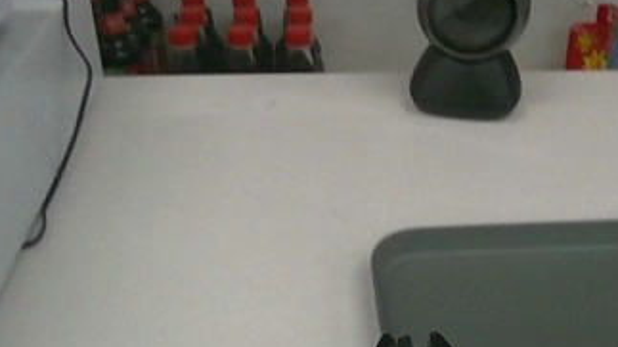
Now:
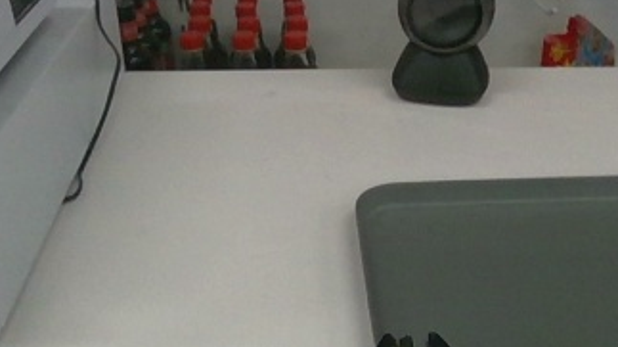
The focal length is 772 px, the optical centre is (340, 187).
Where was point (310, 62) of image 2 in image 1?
[316, 58]
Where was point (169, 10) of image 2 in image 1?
out of view
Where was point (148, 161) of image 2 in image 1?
[126, 193]
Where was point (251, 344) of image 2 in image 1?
out of view
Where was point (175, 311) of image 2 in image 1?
out of view
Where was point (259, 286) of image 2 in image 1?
out of view
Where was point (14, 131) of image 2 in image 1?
out of view
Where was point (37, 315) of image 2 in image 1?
out of view
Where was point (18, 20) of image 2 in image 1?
out of view
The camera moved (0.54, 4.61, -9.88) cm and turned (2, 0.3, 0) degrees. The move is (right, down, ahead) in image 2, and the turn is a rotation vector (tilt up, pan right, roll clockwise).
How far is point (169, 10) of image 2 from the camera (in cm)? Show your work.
Same point in image 1: out of view, so can't triangulate
Depth by eye: about 123.6 cm
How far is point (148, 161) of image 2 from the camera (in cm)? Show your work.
Same point in image 1: (126, 193)
Lens distortion: small
Without the rotation = (126, 193) rotated by (-2, -0.3, 0) degrees = (121, 220)
Parallax in y = 220 - 161 = 59 px
Pixels from centre = 220 - 187 = 33 px
Depth = (focal length * move down - pixels from centre * move ahead) / parallax = (772 * 4.61 - 33 * (-9.88)) / 59 = (3558.92 - (-326.04)) / 59 = 3884.96 / 59 = 65.8 cm
